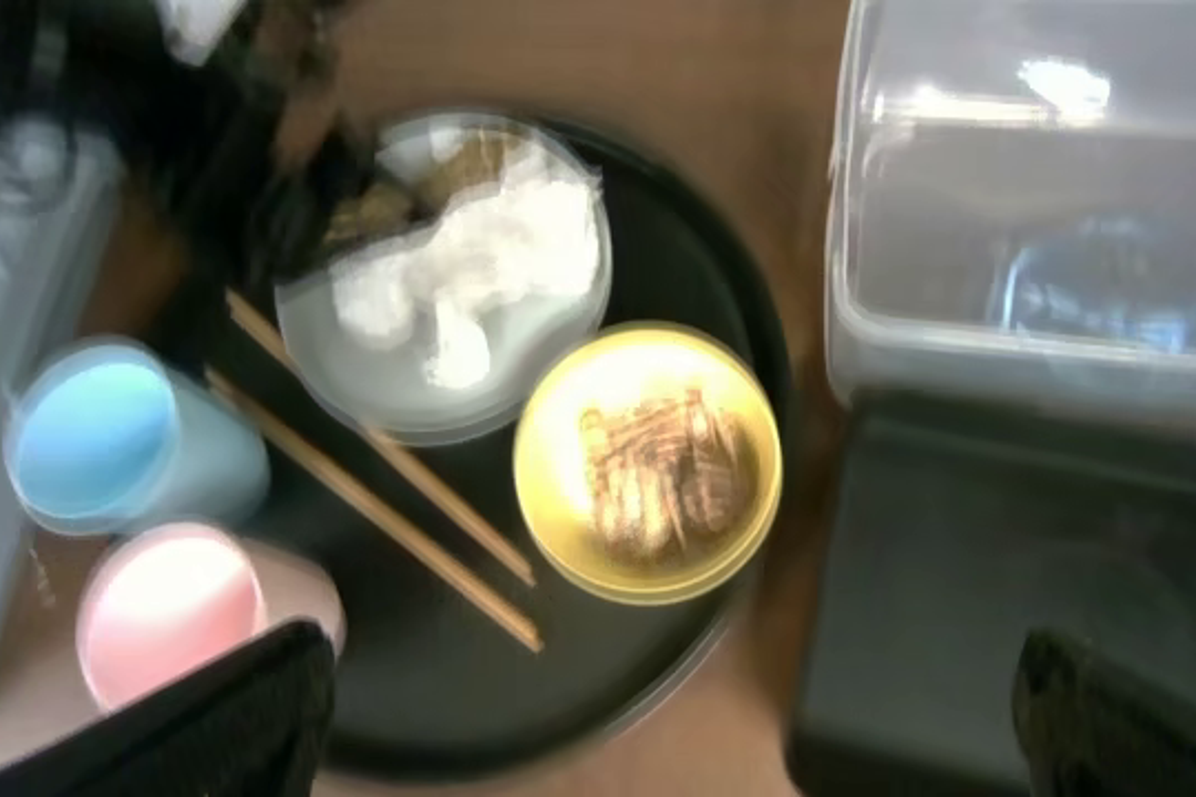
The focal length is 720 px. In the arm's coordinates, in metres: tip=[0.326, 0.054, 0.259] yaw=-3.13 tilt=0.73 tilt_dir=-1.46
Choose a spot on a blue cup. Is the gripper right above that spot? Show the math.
Blue cup: pixel (136, 454)
Where the gripper would land: (717, 633)
Error right in the picture ≈ -0.277 m
Error up in the picture ≈ 0.078 m
Picture right, in the arm's axes = (cos(yaw), sin(yaw)) = (cos(-3.13), sin(-3.13)) = (-1.000, -0.012)
Picture up, in the arm's axes = (-sin(yaw), cos(yaw)) = (0.012, -1.000)
Move = error right × picture right + error up × picture up = -0.277 × (-1.000, -0.012) + 0.078 × (0.012, -1.000) = (0.278, -0.075) m
Target = tip + move = (0.326, 0.054) + (0.278, -0.075) = (0.604, -0.021) m
Distance to move = √(0.278² + (-0.075)²) = 0.288 m
Lined up (within 0.02 m)? 0.288 ≥ 0.02, so no
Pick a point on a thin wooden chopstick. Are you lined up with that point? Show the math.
Thin wooden chopstick: pixel (313, 461)
Where the gripper would land: (717, 633)
Error right in the picture ≈ -0.215 m
Error up in the picture ≈ 0.084 m
Picture right, in the arm's axes = (cos(yaw), sin(yaw)) = (cos(-3.13), sin(-3.13)) = (-1.000, -0.012)
Picture up, in the arm's axes = (-sin(yaw), cos(yaw)) = (0.012, -1.000)
Move = error right × picture right + error up × picture up = -0.215 × (-1.000, -0.012) + 0.084 × (0.012, -1.000) = (0.216, -0.081) m
Target = tip + move = (0.326, 0.054) + (0.216, -0.081) = (0.542, -0.027) m
Distance to move = √(0.216² + (-0.081)²) = 0.231 m
Lined up (within 0.02 m)? 0.231 ≥ 0.02, so no
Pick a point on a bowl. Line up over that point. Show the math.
Bowl: pixel (647, 355)
Where the gripper would land: (717, 633)
Error right in the picture ≈ -0.032 m
Error up in the picture ≈ 0.128 m
Picture right, in the arm's axes = (cos(yaw), sin(yaw)) = (cos(-3.13), sin(-3.13)) = (-1.000, -0.012)
Picture up, in the arm's axes = (-sin(yaw), cos(yaw)) = (0.012, -1.000)
Move = error right × picture right + error up × picture up = -0.032 × (-1.000, -0.012) + 0.128 × (0.012, -1.000) = (0.034, -0.128) m
Target = tip + move = (0.326, 0.054) + (0.034, -0.128) = (0.360, -0.074) m
Distance to move = √(0.034² + (-0.128)²) = 0.132 m
Already lined up (within 0.02 m)? 0.132 ≥ 0.02, so no
